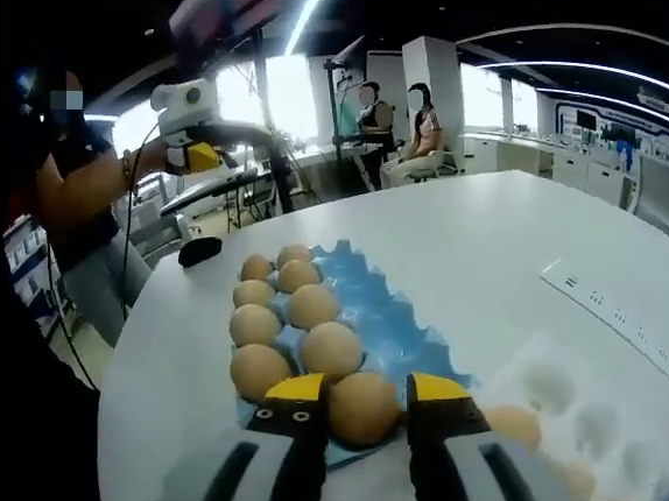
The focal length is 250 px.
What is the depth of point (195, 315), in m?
0.250
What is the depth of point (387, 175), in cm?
189.5
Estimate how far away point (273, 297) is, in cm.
20.9
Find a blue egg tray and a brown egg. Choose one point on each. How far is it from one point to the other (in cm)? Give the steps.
Blue egg tray: pixel (400, 348), depth ≈ 16.6 cm
Brown egg: pixel (311, 305), depth ≈ 17.3 cm
Difference in the image plane ≈ 7.1 cm
Depth difference = 17.3 - 16.6 = 0.7 cm
Distance = √(difference in the image plane² + depth difference²) = √(7.1² + 0.7²) = 7.1 cm
